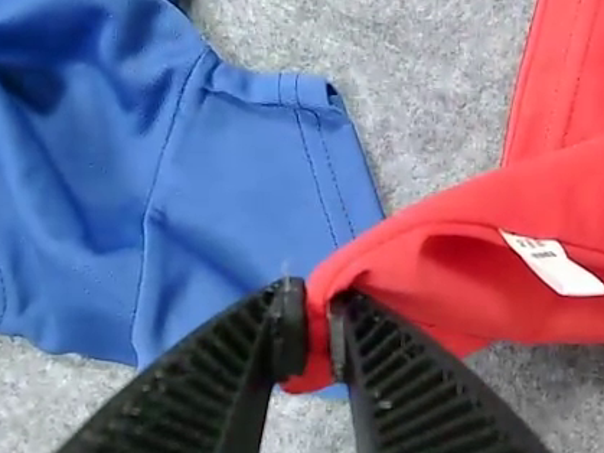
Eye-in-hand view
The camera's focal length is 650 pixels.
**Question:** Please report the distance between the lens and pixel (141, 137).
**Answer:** ~21.9 cm.

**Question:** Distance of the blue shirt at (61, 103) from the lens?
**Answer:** ~21.7 cm.

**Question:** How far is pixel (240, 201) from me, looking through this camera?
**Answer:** ~21.8 cm.

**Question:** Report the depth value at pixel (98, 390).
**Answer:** ~22.1 cm.

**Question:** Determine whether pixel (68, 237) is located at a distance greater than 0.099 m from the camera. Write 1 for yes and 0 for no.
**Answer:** 1

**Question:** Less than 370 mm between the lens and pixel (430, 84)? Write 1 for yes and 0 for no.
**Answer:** 1

